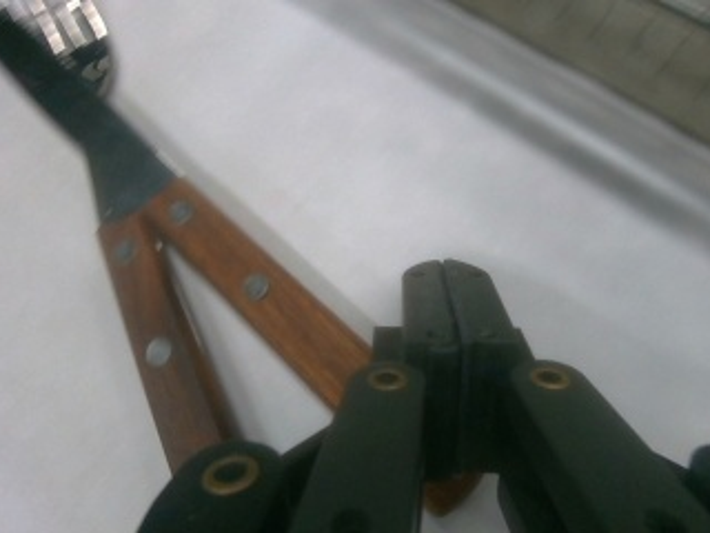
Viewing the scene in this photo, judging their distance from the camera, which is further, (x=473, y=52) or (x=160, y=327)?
(x=473, y=52)

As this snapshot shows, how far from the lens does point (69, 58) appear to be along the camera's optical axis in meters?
0.15

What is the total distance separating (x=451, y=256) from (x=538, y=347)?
29 millimetres

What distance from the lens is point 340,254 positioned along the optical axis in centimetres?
12.0

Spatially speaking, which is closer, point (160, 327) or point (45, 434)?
point (160, 327)

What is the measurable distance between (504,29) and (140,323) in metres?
0.11

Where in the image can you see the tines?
(63, 23)

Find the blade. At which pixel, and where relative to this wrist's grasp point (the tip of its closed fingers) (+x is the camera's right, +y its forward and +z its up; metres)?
(83, 123), offset (-0.097, 0.034, 0.048)

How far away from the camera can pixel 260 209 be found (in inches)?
5.04

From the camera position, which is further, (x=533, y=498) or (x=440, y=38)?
(x=440, y=38)

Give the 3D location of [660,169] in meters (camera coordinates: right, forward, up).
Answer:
(0.074, 0.111, 0.024)

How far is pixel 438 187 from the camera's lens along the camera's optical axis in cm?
12.1

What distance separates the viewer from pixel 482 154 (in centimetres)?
12.1

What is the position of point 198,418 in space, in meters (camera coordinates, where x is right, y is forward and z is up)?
(-0.029, 0.091, -0.028)

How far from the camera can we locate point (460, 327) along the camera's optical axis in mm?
76

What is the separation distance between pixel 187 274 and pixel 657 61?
0.412ft

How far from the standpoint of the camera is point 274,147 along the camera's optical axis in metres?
0.13

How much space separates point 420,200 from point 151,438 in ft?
0.28

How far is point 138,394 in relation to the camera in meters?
0.12
